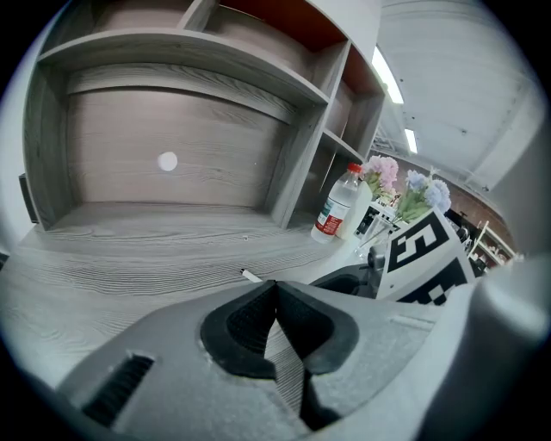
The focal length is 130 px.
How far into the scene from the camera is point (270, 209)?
0.411m

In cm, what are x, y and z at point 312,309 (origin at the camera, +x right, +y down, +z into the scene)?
(2.0, 5.0, 6.1)

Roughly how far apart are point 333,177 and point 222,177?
1.375 feet

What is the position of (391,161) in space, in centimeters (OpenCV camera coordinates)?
(34.1, -16.8, 28.9)

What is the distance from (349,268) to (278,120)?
1.274ft

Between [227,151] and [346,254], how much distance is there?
1.428 ft

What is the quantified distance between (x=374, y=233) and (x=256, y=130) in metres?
0.446

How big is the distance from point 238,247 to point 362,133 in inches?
21.70

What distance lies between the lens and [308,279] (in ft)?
0.744

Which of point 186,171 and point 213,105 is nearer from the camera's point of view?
point 213,105

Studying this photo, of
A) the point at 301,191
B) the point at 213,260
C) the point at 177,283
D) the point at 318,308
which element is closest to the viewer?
the point at 318,308

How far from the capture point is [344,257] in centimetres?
32.9

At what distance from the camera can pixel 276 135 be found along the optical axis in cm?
33.7

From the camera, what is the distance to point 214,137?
0.893 feet

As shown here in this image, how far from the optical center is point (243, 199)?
15.71 inches

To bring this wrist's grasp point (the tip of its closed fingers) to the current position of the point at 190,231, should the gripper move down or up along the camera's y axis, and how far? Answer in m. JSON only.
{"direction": "up", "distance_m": 0.027}

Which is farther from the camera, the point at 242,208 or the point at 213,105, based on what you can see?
the point at 242,208

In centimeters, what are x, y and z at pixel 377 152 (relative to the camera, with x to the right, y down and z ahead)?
(377.1, -245.8, 376.7)

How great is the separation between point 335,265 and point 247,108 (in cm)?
44.2

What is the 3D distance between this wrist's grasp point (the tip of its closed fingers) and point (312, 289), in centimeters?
3.2

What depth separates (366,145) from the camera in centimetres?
36.9

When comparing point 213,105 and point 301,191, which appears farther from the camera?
point 301,191

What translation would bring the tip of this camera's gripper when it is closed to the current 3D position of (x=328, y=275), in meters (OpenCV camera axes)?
(0.070, 0.030, 0.065)

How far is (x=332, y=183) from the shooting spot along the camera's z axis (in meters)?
0.501

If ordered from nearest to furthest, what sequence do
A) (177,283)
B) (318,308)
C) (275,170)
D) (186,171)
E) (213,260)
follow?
(318,308) → (177,283) → (213,260) → (186,171) → (275,170)

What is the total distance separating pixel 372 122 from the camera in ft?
1.096

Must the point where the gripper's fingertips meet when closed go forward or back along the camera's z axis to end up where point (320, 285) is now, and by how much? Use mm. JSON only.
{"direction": "forward", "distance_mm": 55}
